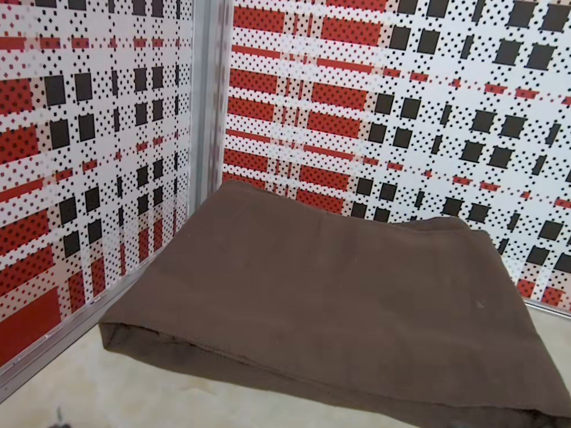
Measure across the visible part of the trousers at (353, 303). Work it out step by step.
Physical size ≈ 33.0 cm
Edge pixels: (156, 258), (546, 348)
Size in pixels = √((546 - 156)² + (348 - 258)²) = 400 px
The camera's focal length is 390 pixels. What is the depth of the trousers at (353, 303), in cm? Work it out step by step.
Distance from the camera = focal length · physical size / size in pixels = 390 · 33.0 / 400 = 32.2 cm
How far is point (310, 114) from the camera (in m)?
0.501
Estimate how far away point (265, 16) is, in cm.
47.2
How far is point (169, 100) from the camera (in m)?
0.469
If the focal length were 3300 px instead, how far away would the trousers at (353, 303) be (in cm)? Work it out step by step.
Distance from the camera = focal length · physical size / size in pixels = 3300 · 33.0 / 400 = 272.2 cm
